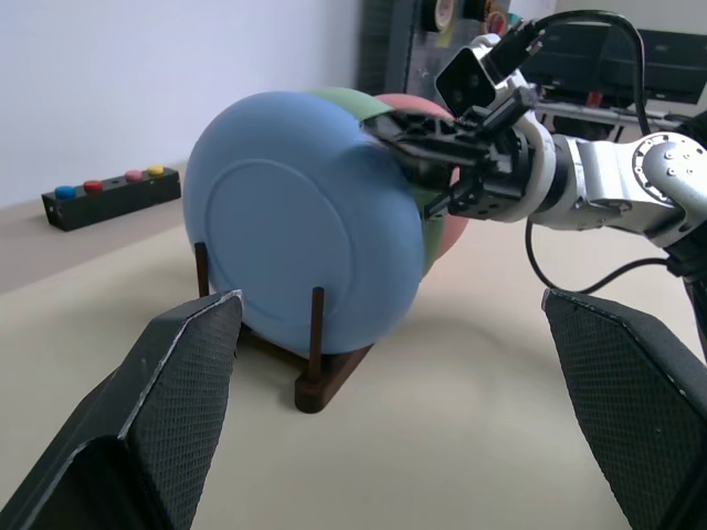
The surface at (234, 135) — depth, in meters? 0.261 m
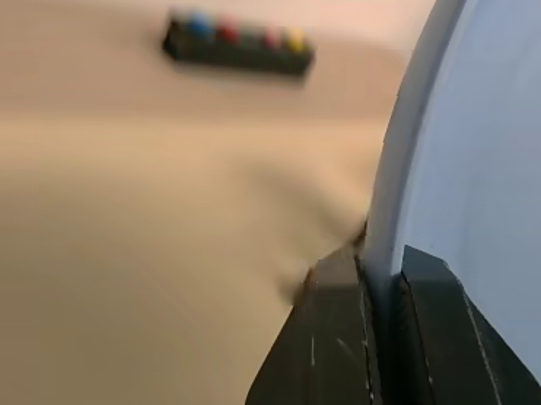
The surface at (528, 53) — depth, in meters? 0.119 m
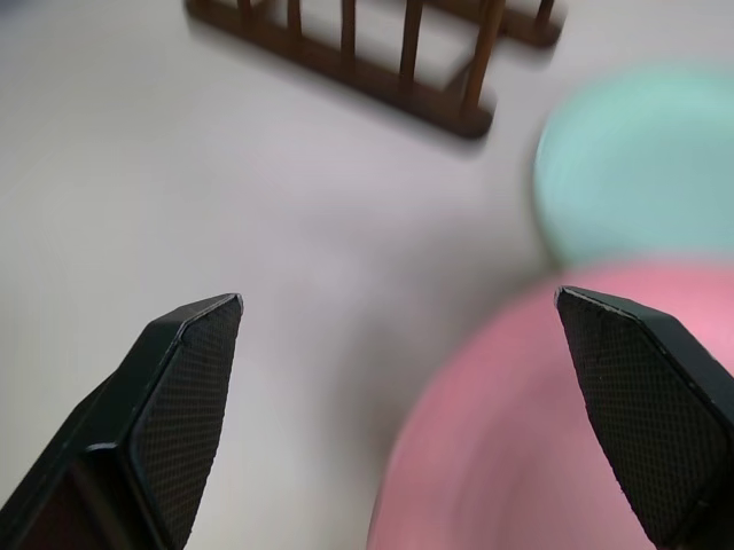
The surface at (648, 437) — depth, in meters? 0.071 m
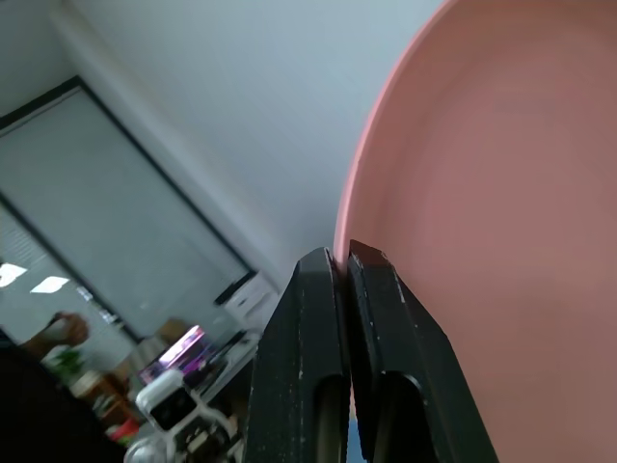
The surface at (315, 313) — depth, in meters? 0.068 m
